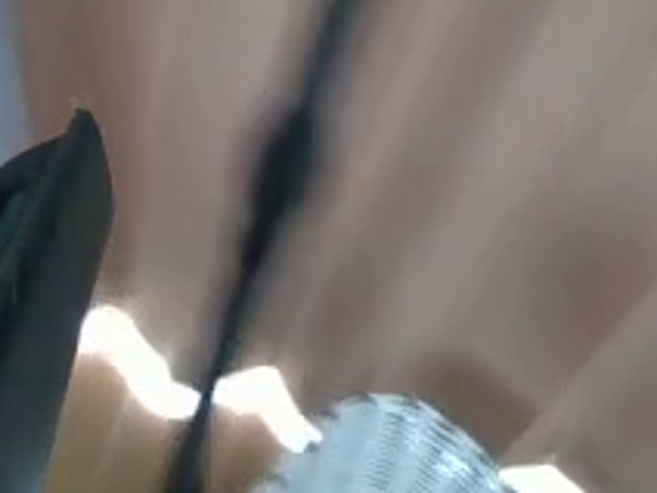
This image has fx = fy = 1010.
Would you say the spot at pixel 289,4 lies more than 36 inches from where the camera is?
No
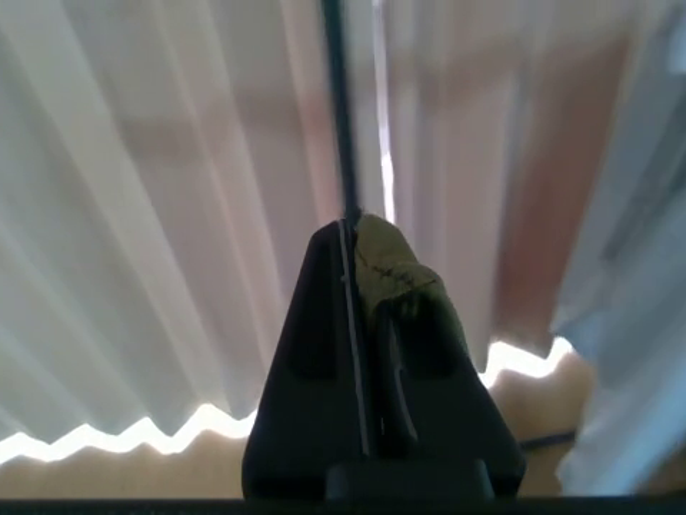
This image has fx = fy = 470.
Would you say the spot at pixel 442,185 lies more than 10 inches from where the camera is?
Yes
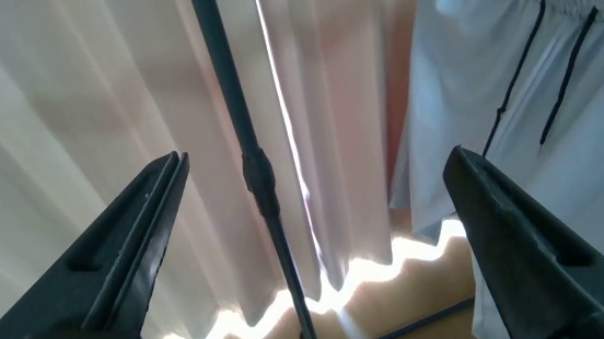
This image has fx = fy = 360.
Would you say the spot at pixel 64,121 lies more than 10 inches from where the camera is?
Yes
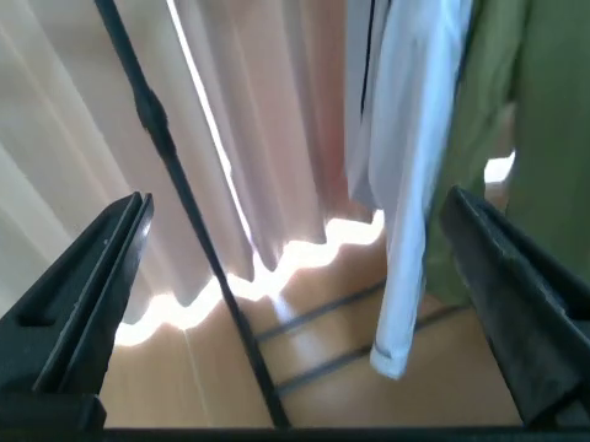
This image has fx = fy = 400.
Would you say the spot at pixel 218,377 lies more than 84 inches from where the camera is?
No
